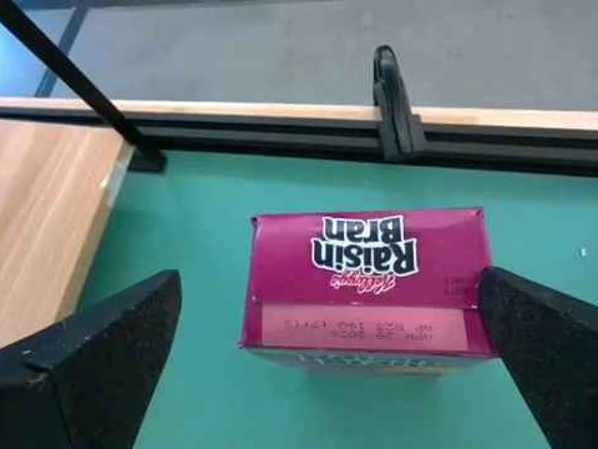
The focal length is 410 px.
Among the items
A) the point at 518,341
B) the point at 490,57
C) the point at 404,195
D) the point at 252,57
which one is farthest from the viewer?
the point at 252,57

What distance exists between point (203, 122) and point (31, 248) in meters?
0.141

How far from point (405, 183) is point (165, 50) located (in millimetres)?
1376

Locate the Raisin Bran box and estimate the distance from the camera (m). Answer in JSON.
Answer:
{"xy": [365, 283], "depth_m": 0.103}

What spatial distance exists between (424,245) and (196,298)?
0.178 m

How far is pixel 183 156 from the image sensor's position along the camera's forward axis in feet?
0.930

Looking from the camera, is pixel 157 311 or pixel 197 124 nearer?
pixel 157 311

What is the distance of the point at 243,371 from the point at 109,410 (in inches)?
6.41

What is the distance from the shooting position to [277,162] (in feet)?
0.877

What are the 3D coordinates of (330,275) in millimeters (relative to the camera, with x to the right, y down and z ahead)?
(8, 13, 104)

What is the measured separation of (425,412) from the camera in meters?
0.208

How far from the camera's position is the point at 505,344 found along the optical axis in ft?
0.311

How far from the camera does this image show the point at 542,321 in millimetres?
82

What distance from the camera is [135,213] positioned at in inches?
10.84

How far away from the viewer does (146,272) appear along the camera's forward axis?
26.1cm

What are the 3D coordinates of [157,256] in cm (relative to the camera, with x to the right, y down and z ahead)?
(-9.2, 2.1, 26.3)

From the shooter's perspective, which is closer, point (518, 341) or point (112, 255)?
point (518, 341)

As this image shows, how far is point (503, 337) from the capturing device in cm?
9.5
